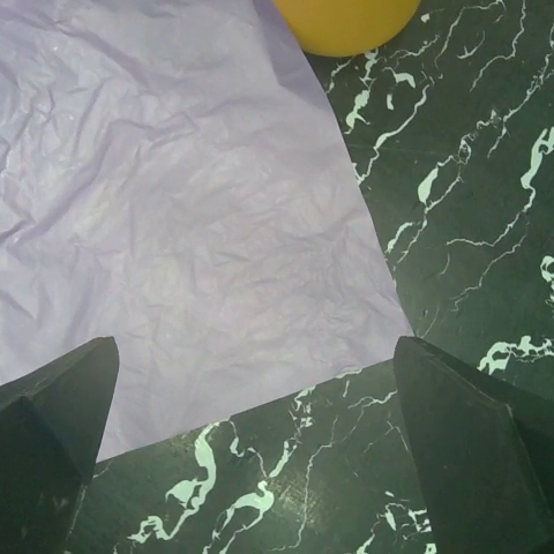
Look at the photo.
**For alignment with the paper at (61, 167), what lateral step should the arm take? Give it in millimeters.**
Left 124 millimetres

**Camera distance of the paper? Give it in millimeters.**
About 335 millimetres

